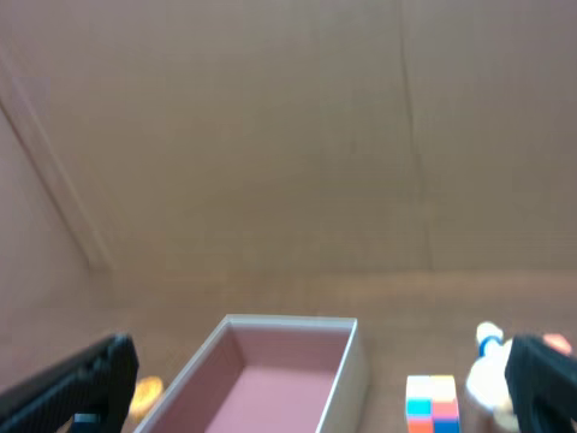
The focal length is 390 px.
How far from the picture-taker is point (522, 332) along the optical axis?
1.669ft

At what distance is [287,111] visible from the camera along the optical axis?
0.671 m

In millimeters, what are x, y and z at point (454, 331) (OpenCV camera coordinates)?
(241, 166, 546)

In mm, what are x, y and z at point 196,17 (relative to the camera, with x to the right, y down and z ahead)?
(-154, -336, 667)

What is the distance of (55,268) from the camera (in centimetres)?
107.1

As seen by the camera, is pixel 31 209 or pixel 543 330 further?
pixel 31 209

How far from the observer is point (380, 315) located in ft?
2.040

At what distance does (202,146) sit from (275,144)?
160 mm

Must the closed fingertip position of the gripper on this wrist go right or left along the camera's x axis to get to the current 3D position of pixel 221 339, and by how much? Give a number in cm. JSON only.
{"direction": "left", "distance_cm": 9.7}

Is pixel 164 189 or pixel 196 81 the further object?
pixel 164 189

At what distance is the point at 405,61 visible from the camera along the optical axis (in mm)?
563

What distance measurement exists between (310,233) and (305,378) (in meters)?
0.291

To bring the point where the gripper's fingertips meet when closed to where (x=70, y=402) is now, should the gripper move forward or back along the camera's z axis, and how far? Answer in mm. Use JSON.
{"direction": "back", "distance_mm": 20}

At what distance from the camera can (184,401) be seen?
470 mm

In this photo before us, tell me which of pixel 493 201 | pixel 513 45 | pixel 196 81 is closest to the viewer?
pixel 513 45

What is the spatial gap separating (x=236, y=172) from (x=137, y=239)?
36.4 cm

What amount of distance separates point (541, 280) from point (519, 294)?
5.2cm

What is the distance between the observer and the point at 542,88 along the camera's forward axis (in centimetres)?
50.5

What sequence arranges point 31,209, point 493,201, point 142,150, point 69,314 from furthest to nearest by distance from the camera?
point 31,209 → point 69,314 → point 142,150 → point 493,201

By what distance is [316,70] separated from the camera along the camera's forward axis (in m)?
0.622

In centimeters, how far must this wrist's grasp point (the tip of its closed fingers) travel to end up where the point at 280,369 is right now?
49.9

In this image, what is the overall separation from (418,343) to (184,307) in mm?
479

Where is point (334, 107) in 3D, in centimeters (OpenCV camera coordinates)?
(7.7, -17.8, 63.5)

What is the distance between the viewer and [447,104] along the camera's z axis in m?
0.563

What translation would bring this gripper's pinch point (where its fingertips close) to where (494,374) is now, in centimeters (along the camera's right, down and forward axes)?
(19.3, 11.9, 26.8)

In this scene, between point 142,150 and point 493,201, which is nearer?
point 493,201

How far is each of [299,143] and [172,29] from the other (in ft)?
0.983
